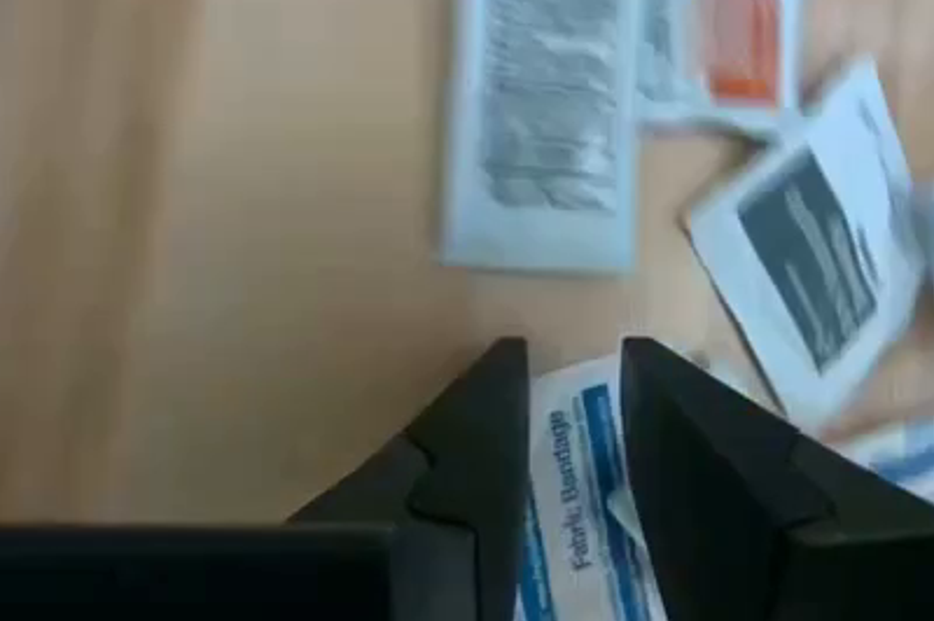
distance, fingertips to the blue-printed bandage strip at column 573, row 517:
2.4 centimetres
